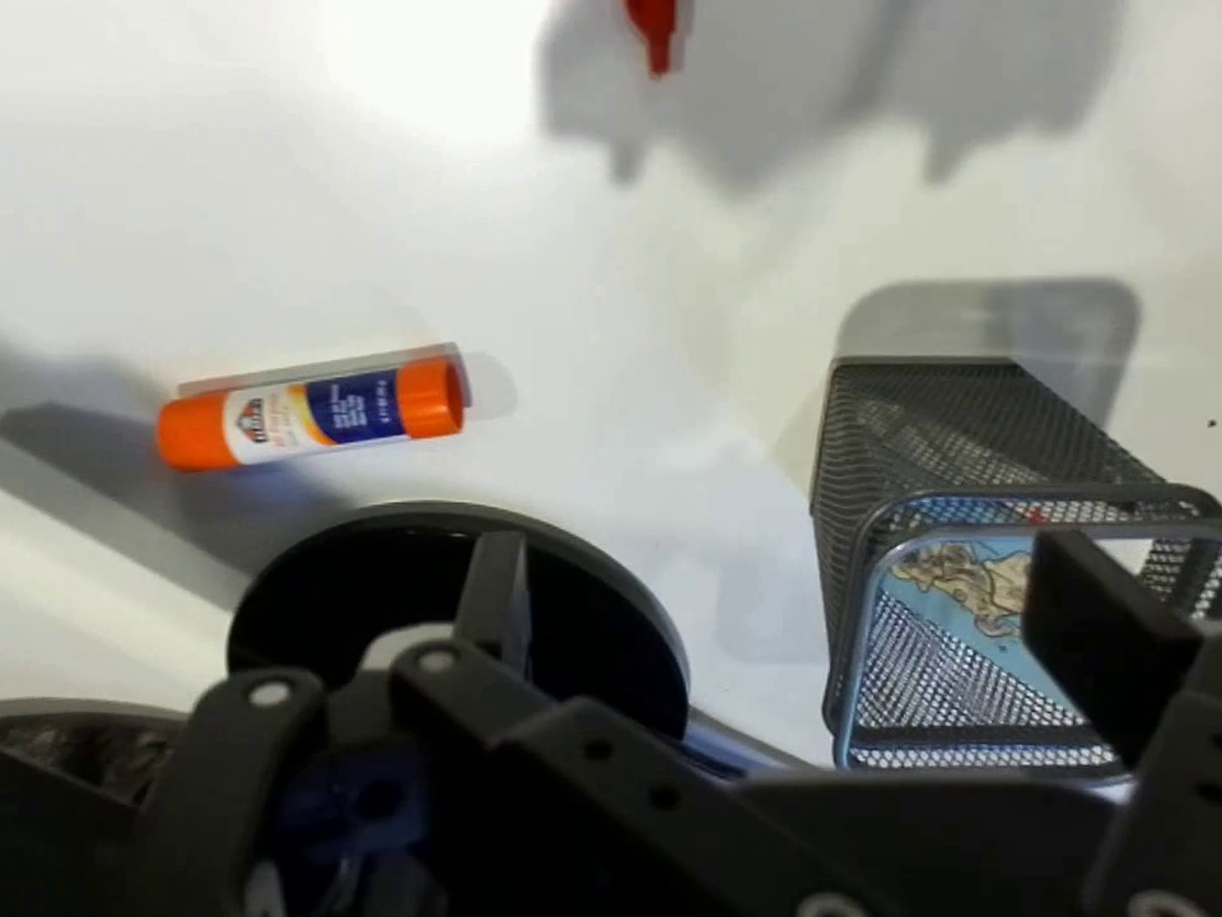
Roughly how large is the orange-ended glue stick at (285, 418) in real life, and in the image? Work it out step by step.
True span ≈ 11.0 cm
Opposite edges: (156, 438), (462, 393)
Span in the image = √((462 - 156)² + (438 - 393)²) = 309 px
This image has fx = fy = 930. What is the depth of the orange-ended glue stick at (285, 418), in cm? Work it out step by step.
Depth = focal length × true span / span in the image = 930 × 11.0 / 309 = 33.1 cm
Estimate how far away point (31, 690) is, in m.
0.42
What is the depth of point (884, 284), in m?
0.32
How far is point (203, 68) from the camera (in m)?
0.28
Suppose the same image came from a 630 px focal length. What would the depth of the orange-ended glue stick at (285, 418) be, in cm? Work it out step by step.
Depth = focal length × true span / span in the image = 630 × 11.0 / 309 = 22.4 cm
